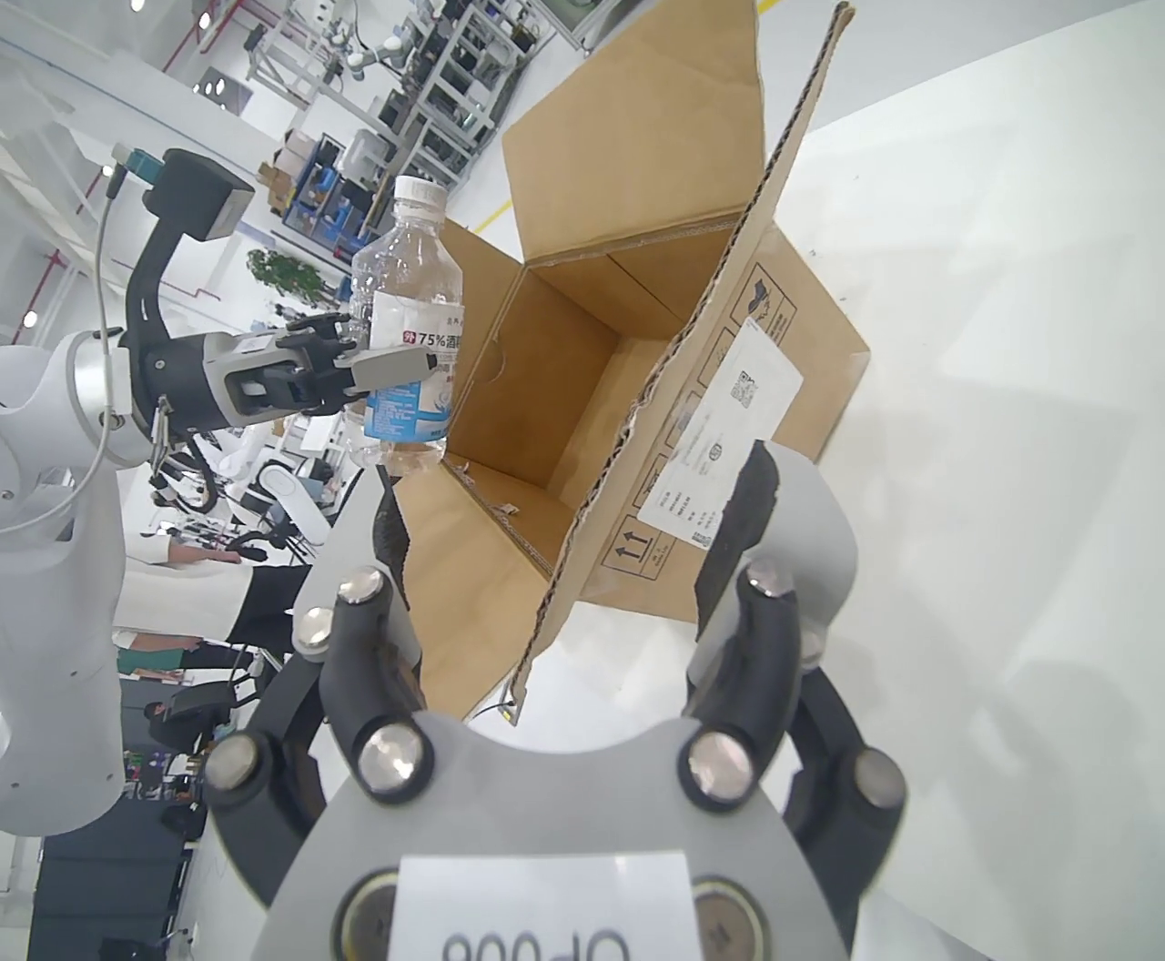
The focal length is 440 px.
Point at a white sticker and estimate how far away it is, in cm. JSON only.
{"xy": [720, 435], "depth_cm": 23.5}
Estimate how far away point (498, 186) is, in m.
3.695
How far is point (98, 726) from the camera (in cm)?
31.0
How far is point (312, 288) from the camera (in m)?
6.135
